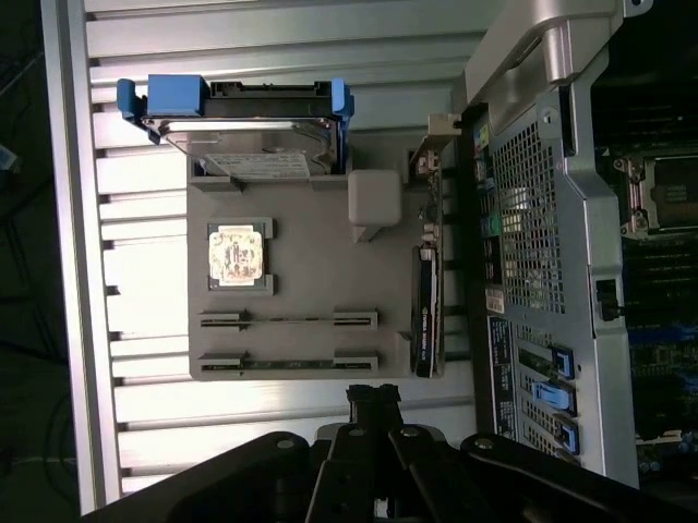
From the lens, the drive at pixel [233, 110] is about 22 centimetres away.
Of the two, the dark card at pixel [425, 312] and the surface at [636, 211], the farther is the surface at [636, 211].
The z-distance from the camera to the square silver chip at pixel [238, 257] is 35 centimetres.
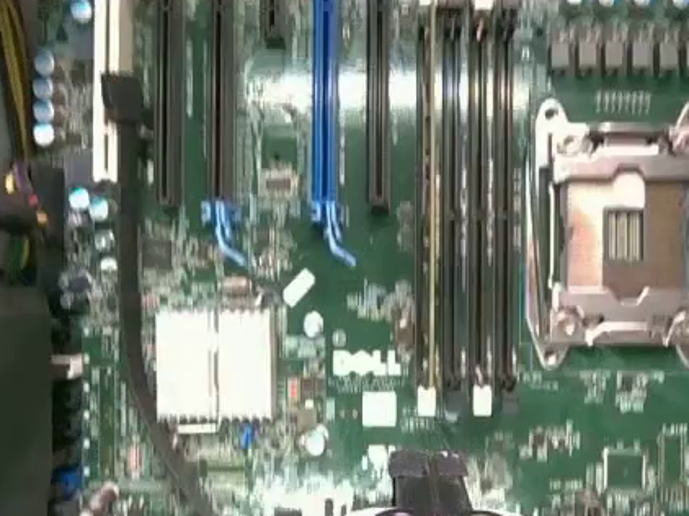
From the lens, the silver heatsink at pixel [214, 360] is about 25 centimetres away.
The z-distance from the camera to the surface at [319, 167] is 25 centimetres.
